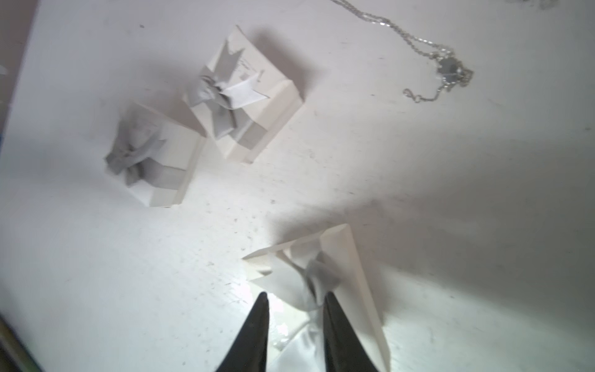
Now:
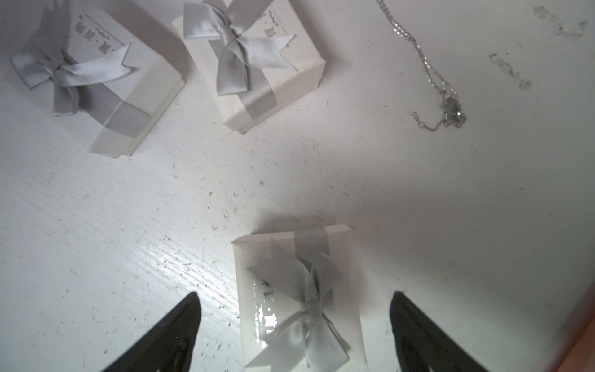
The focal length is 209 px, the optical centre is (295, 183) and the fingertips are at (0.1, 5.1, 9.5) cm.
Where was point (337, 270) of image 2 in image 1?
[331, 273]
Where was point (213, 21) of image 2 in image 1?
[203, 87]
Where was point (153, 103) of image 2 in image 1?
[184, 160]
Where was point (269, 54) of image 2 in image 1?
[246, 94]
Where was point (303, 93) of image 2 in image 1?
[291, 112]
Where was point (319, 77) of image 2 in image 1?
[297, 94]
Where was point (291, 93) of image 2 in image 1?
[275, 117]
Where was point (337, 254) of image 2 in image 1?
[331, 256]
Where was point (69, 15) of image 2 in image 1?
[130, 120]
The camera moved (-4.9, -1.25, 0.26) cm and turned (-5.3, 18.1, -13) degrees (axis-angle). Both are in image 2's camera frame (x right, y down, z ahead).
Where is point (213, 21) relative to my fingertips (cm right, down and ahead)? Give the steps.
Same point in image 1: (203, 87)
Lens distortion: small
Corrected for the turn = (203, 87) rotated by (5.3, -18.1, 13) degrees = (135, 6)
Disparity in x = 135 − 213 = -78 px
Pixels from centre = 135 − 295 = -160 px
Depth = (focal length × move right − pixels from centre × move ahead) / disparity = (209 × (-4.9) − (-160) × 0.26) / (-78) = (-1024.1 − (-41.6)) / (-78) = -982.5 / (-78) = 12.6 cm
Right of the camera ≈ -4.9 cm
Down from the camera ≈ -9.2 cm
From the fingertips = (right, down, depth) − fingertips = (-4.9, -9.2, 12.6) − (0.1, 5.1, 9.5) = (-5.0, -14.3, 3.1) cm
Between the fingers? no
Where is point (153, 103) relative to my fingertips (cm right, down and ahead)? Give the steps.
Same point in image 1: (184, 160)
Lens distortion: small
Corrected for the turn = (184, 160) rotated by (5.3, -18.1, 13) degrees = (88, 90)
Disparity in x = 88 − 153 = -65 px
Pixels from centre = 88 − 295 = -207 px
Depth = (focal length × move right − pixels from centre × move ahead) / disparity = (209 × (-4.9) − (-207) × 0.26) / (-65) = (-1024.1 − (-53.82)) / (-65) = -970.28 / (-65) = 14.9 cm
Right of the camera ≈ -10.2 cm
Down from the camera ≈ -5.3 cm
From the fingertips = (right, down, depth) − fingertips = (-10.2, -5.3, 14.9) − (0.1, 5.1, 9.5) = (-10.3, -10.4, 5.4) cm
Between the fingers? no
